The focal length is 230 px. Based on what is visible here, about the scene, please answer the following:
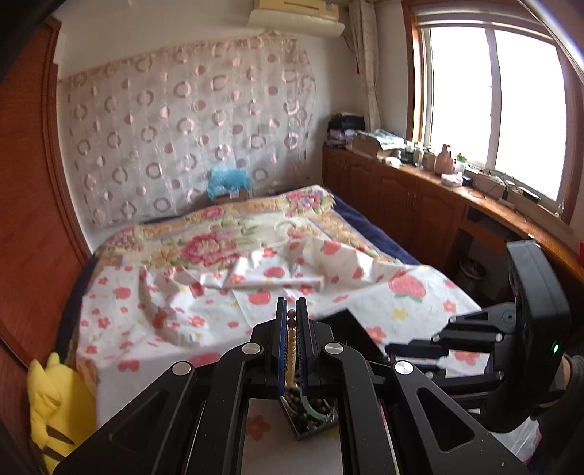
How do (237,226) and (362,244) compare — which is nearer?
(362,244)

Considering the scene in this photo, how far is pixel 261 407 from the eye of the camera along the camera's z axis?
0.727 ft

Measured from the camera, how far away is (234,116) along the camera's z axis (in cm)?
163.1

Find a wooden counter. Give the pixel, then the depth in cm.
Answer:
[474,197], 96.7 cm

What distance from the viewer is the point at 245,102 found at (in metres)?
1.59

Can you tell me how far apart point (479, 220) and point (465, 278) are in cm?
47.6

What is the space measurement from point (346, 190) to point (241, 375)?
207.1cm

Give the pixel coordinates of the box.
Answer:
(314, 428)

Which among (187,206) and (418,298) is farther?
(187,206)

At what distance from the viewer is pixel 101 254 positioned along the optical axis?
2.775ft

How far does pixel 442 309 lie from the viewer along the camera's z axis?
0.34 meters

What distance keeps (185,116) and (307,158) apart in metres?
1.22

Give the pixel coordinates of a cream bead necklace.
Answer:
(291,347)

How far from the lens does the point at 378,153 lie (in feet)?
4.96

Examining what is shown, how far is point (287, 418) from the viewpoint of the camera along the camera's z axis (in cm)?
20.5

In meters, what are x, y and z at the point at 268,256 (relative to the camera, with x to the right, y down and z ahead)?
(-0.097, 0.033, 0.930)

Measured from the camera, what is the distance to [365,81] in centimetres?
155.6

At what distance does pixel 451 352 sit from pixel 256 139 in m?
2.00

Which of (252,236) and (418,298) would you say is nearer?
(418,298)

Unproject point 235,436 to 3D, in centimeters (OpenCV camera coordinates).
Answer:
(-1.5, 5.0, 4.3)
